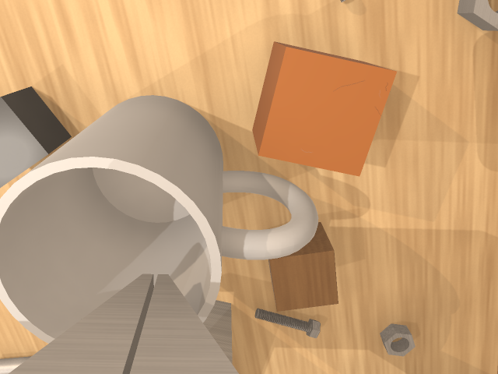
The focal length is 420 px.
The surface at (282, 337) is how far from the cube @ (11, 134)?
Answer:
Just about 7.4 inches.
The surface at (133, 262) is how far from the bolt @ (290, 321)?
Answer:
Just about 4.2 inches.
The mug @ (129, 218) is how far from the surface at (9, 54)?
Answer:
Just about 3.8 inches.
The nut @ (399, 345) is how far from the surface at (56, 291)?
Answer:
Just about 8.0 inches.
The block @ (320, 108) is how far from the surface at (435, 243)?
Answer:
Just about 4.8 inches.
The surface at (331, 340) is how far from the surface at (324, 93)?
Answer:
Just about 6.4 inches.
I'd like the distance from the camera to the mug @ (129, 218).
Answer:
I'd estimate 8.6 inches.
